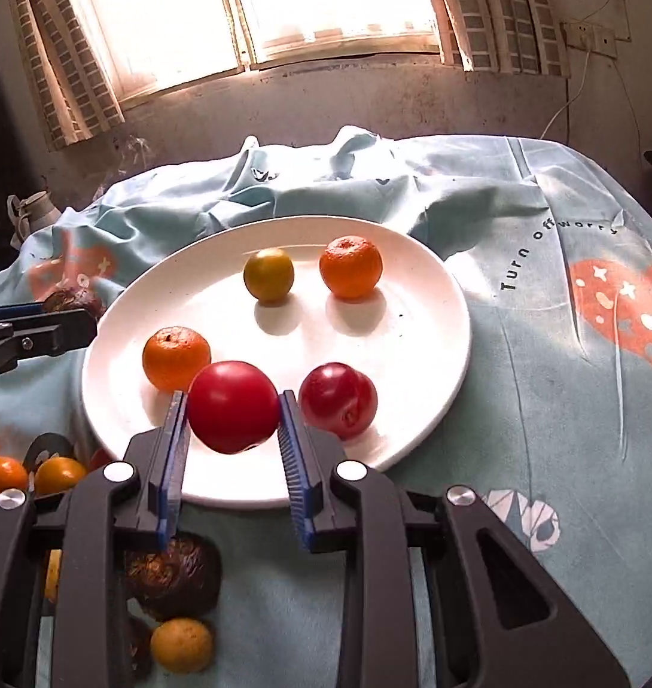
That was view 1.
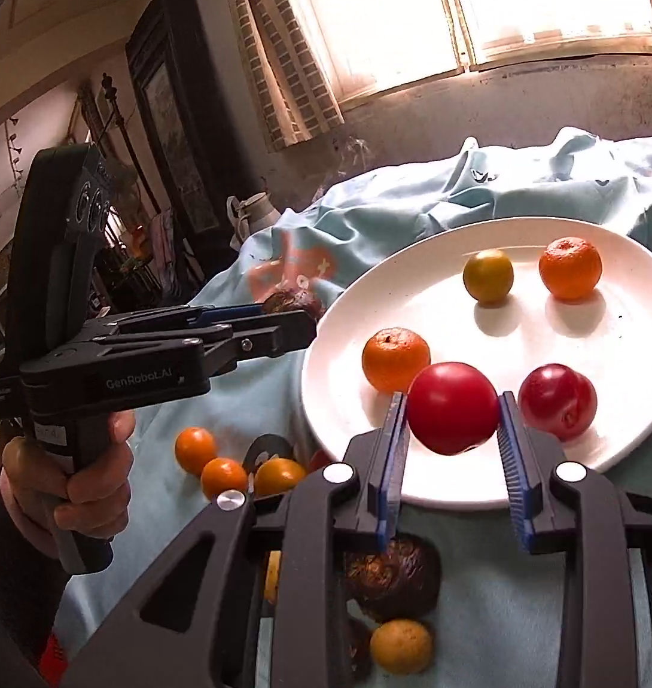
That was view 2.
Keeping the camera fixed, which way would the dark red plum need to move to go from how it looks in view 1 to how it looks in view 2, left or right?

right

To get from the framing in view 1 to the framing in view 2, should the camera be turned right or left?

left

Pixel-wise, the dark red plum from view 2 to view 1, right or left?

left

